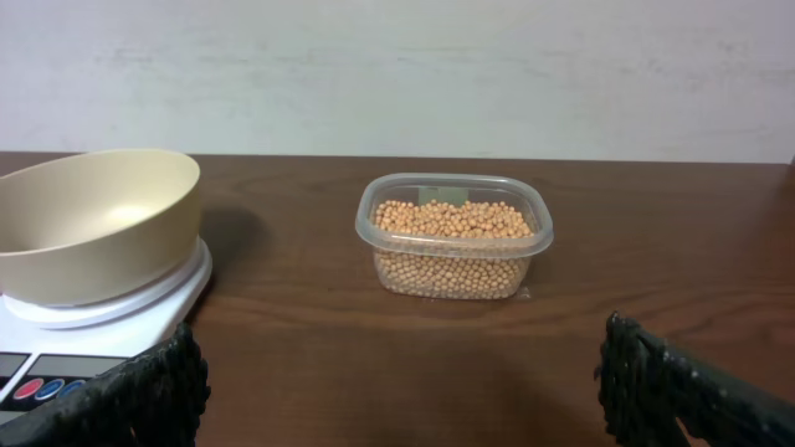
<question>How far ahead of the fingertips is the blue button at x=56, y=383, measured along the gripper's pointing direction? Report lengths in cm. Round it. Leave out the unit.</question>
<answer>12</answer>
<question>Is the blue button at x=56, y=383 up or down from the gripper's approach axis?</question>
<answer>down</answer>
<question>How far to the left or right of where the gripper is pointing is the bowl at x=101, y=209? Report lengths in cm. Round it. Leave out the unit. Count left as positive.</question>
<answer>+27</answer>
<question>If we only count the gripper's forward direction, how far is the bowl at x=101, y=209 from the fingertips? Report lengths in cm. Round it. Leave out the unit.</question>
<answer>27</answer>
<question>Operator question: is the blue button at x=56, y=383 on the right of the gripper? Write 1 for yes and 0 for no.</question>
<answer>0</answer>
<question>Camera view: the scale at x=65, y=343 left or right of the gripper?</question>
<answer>left</answer>
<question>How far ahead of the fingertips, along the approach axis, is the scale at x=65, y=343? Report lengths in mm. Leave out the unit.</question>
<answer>147</answer>
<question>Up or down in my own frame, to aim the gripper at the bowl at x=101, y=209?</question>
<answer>down</answer>
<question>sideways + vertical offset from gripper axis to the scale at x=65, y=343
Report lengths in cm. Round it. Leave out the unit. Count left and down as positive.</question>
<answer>[+23, +12]</answer>
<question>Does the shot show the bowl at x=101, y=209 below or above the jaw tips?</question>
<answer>above</answer>
